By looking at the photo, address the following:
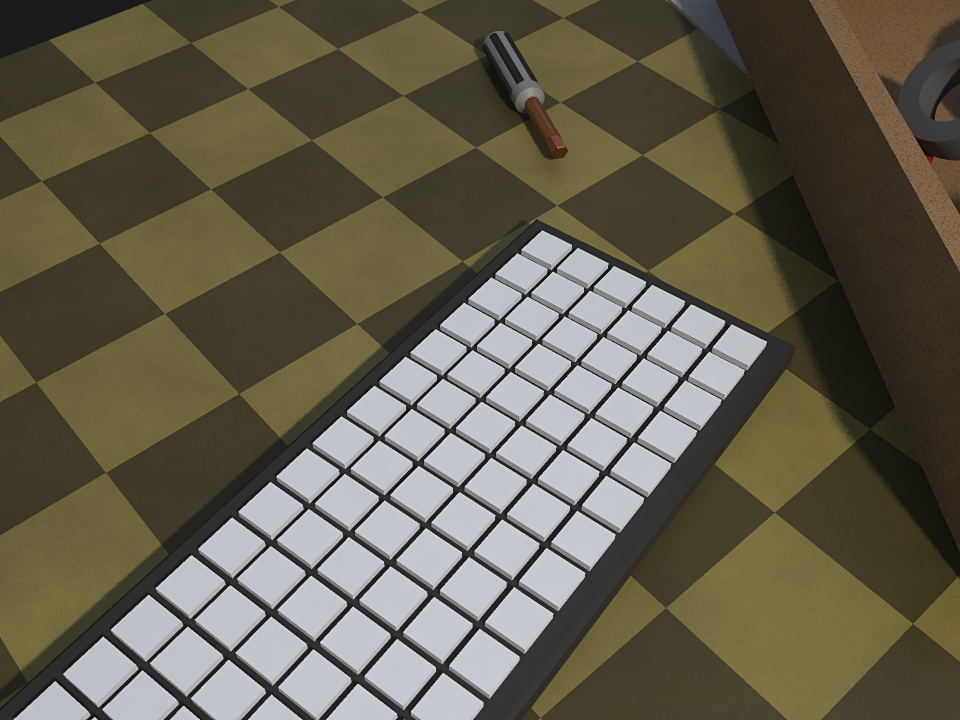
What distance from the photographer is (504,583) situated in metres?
0.353

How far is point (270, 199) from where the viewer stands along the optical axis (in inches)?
20.07

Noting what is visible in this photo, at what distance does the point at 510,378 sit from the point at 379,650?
0.398 ft

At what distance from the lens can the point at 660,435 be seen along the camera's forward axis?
39.4cm

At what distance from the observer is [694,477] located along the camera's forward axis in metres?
0.387

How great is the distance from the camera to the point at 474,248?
0.487 metres

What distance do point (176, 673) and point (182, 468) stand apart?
9.4 cm

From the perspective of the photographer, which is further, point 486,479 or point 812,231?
point 812,231

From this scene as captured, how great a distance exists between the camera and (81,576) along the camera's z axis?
14.71 inches

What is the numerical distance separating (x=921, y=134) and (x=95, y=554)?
0.397 m

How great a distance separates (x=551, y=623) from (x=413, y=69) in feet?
1.141

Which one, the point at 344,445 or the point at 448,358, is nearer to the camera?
the point at 344,445

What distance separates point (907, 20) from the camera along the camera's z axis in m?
0.608

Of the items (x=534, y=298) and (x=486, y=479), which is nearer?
(x=486, y=479)

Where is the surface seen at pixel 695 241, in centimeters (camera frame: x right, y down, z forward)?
(10.0, -5.5, 49.0)

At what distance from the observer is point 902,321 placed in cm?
41.2

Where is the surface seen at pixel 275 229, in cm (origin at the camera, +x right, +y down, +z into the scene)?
(-9.6, -6.1, 49.5)
